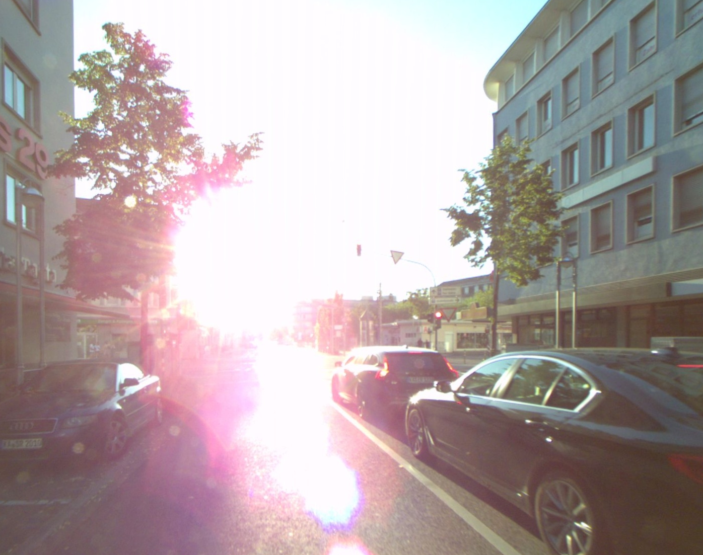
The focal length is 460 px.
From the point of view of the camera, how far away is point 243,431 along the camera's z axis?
319 inches

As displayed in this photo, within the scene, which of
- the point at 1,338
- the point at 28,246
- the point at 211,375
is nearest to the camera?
the point at 1,338

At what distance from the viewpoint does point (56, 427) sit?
466cm

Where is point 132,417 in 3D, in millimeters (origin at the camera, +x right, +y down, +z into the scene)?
(-3333, 2076, 6183)

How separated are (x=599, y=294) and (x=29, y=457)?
20503mm

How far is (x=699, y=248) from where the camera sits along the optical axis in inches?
650

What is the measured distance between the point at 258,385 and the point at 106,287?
7956 millimetres

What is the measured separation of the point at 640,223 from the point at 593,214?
2.06 metres

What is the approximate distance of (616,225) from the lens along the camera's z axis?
1981 centimetres

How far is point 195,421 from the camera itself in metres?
9.23

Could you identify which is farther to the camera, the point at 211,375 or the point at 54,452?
the point at 211,375

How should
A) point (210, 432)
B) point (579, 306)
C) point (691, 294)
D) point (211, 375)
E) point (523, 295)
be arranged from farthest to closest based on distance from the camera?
point (523, 295), point (211, 375), point (579, 306), point (691, 294), point (210, 432)

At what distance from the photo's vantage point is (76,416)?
5000 millimetres

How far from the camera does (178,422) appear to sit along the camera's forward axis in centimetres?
896

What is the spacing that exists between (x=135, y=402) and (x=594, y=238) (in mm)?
19444

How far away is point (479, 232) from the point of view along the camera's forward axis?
62.1ft

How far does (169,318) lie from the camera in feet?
125

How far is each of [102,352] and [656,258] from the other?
117 ft

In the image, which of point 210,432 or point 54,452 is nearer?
point 54,452

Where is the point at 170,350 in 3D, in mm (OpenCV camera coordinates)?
(-5577, 2163, 12946)

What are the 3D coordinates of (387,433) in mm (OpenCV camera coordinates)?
(557, 2815, 8184)

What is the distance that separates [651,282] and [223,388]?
49.8ft

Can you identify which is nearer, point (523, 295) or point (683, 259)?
point (683, 259)
